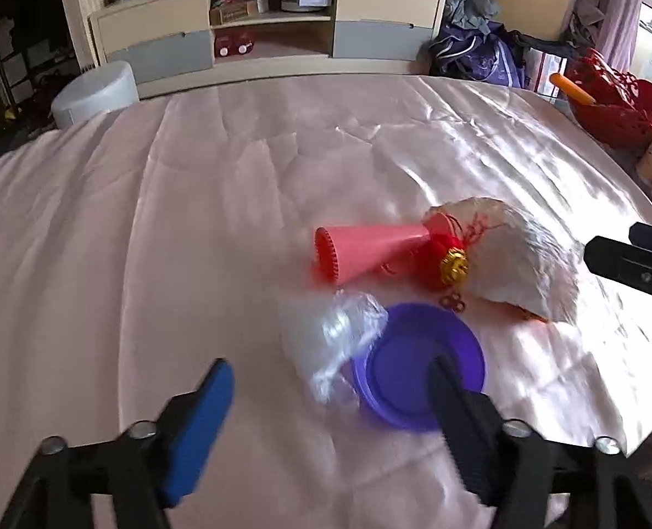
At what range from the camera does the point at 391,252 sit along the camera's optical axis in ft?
0.67

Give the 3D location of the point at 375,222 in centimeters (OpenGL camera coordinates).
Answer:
(3.7, 3.1, -24.8)

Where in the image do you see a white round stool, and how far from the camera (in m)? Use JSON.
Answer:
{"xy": [96, 93], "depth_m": 0.761}

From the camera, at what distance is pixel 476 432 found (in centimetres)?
7.1

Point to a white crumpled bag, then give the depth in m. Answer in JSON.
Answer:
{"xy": [519, 263], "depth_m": 0.189}

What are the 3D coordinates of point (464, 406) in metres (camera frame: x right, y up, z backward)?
(0.038, -0.038, -0.080)

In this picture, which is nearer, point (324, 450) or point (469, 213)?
point (324, 450)

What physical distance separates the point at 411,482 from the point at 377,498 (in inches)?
0.78

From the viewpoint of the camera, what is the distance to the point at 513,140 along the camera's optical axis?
350 millimetres

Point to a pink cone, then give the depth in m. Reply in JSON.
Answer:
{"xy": [365, 252], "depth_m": 0.195}

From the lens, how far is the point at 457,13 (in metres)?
1.16

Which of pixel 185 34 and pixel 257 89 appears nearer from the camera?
pixel 257 89

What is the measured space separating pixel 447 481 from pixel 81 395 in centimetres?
21.6

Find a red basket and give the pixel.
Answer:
(618, 110)

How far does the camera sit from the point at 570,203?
11.32 inches

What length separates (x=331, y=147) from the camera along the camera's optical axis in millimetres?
304

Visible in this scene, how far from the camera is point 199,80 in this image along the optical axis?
121.0 centimetres

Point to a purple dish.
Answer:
(420,367)

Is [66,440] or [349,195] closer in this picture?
[66,440]

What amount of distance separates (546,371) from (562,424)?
39 mm

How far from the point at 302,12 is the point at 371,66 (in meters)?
0.40

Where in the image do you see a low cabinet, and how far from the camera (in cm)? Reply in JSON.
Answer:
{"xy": [266, 33], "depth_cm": 130.3}

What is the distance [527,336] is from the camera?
0.20 m
